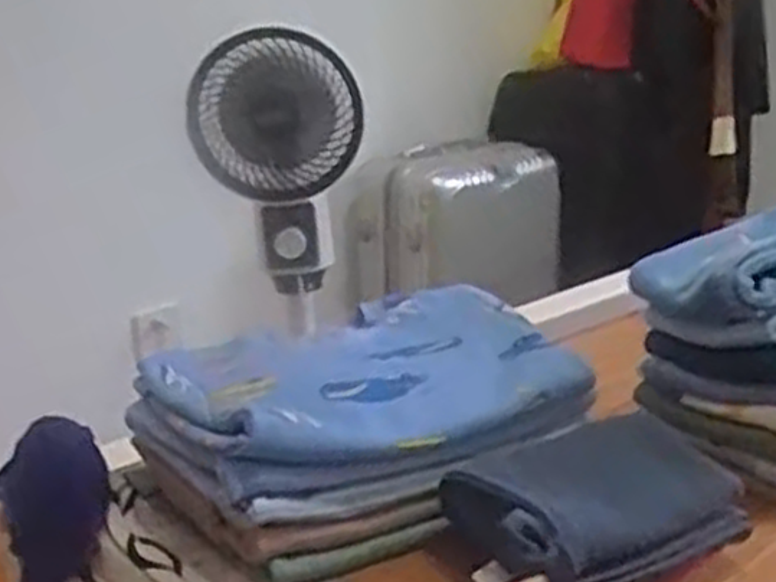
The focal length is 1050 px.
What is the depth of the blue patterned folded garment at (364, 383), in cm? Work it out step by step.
Endpoints: (189, 438), (568, 350)
Real size ≈ 34.2 cm
Size in pixels = √((568 − 189)² + (438 − 350)²) = 389 px
Distance = focal length × real size ÷ size in pixels = 1050 × 34.2 ÷ 389 = 92.3 cm
